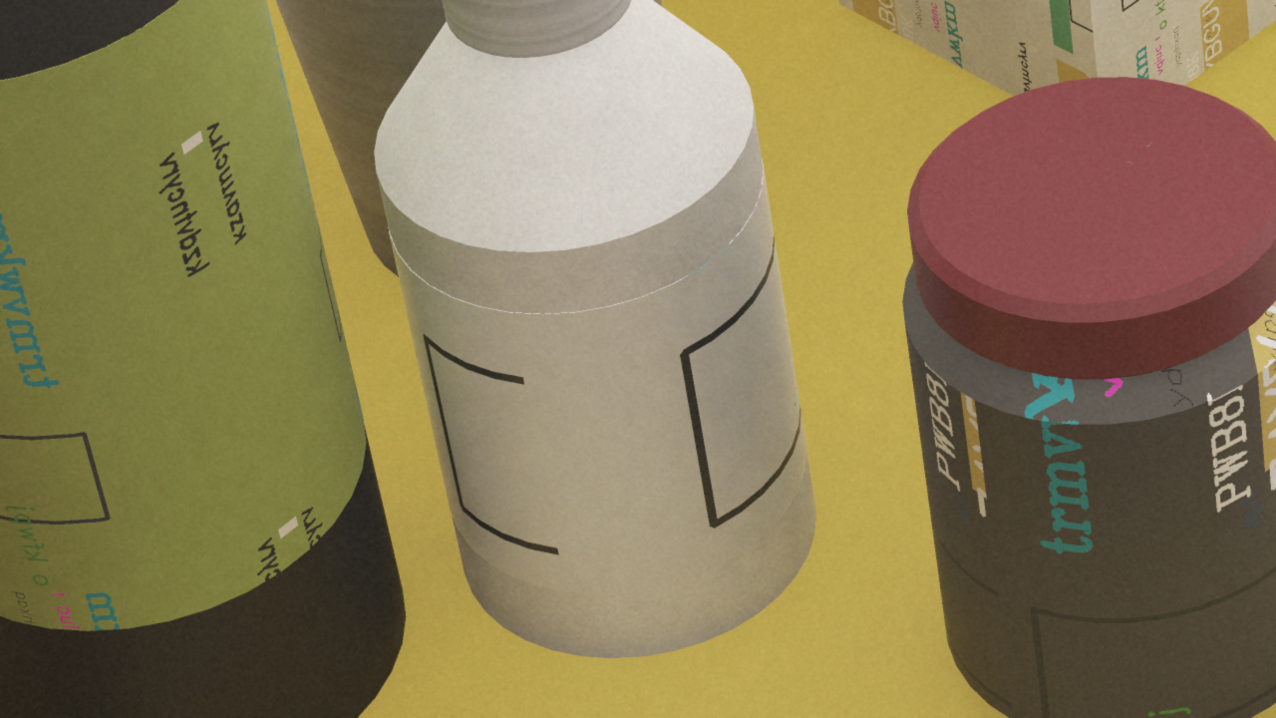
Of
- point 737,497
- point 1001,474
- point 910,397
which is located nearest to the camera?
point 1001,474

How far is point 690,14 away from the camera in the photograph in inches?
37.60

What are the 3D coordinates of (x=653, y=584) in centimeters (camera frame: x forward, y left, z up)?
(81.0, -0.3, -3.7)

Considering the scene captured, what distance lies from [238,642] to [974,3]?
20.9cm

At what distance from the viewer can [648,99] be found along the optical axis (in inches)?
30.14

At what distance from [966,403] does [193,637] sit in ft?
0.438

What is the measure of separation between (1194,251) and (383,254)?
21.7 centimetres

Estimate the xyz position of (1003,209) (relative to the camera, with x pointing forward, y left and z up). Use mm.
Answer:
(746, -56, 23)

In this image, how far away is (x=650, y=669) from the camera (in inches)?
32.18

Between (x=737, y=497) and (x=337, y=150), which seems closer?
(x=737, y=497)

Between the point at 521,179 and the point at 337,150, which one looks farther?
the point at 337,150

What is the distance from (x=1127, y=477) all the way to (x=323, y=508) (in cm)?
13.5

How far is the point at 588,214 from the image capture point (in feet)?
2.502

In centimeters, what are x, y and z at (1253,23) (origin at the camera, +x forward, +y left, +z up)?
(92.2, -11.6, 6.3)

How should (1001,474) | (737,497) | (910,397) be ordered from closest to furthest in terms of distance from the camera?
(1001,474) < (737,497) < (910,397)

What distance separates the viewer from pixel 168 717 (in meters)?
0.797

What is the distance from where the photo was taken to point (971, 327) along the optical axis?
738mm

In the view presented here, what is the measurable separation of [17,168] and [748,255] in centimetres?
12.6

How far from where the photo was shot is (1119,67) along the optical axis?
899 mm

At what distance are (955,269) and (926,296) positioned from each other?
1.2cm

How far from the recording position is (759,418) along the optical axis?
803 millimetres

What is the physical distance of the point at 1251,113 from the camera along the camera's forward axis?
90.8cm

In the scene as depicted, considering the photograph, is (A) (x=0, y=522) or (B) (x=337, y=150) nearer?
(A) (x=0, y=522)
